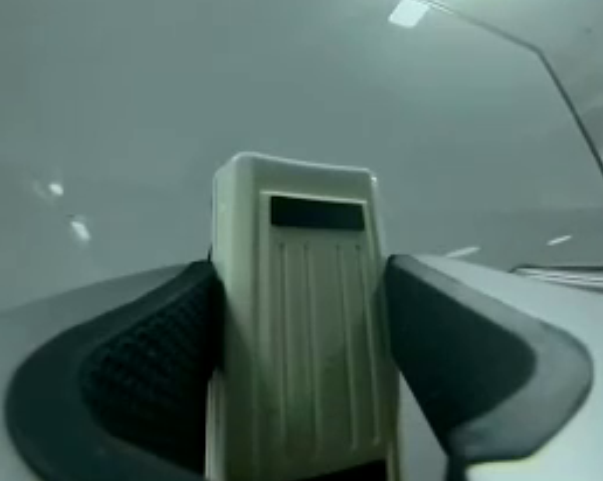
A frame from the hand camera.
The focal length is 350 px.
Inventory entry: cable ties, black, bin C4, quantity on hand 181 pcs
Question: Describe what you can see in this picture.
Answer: A pale, boxy object with vertical ridges and a dark rectangular strip near its top stands between two dark gripper fingers, against a blurry grey-green background with a few bright lights.

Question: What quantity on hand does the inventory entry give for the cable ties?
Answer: 181 pcs

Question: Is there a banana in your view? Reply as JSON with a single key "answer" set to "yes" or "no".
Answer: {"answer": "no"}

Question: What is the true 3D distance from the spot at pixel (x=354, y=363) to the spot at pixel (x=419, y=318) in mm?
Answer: Approx. 27 millimetres

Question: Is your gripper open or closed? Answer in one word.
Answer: Closed

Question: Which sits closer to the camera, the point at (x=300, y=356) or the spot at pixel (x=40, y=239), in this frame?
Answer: The point at (x=300, y=356)

